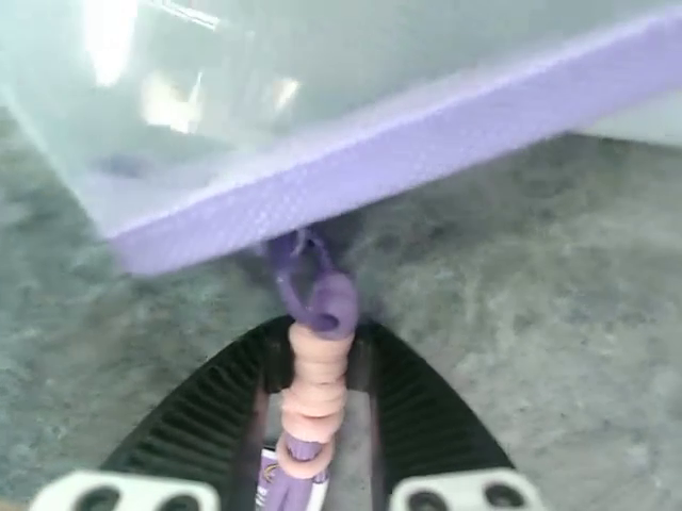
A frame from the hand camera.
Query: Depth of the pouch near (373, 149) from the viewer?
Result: Its depth is about 65 mm.
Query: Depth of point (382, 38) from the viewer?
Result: Its depth is about 86 mm.
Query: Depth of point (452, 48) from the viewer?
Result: Its depth is about 87 mm.
